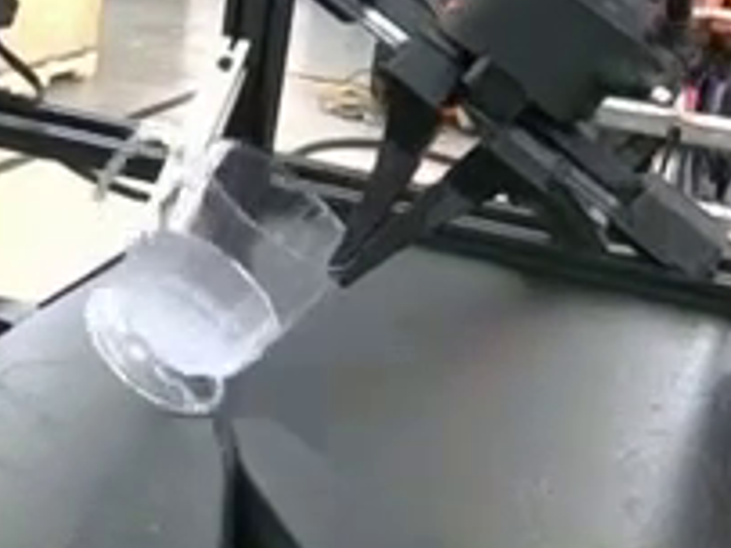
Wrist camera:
[INFO] depth at point (397,95): 42.4 centimetres.
[INFO] depth of point (304,225): 44.2 centimetres.
[INFO] estimated depth of point (174,481): 8.8 centimetres.
[INFO] point (48,149) camera distance: 77.2 centimetres.
[INFO] which farther point (531,109) or point (635,351): Point (635,351).
[INFO] measured depth of point (477,185): 43.6 centimetres.
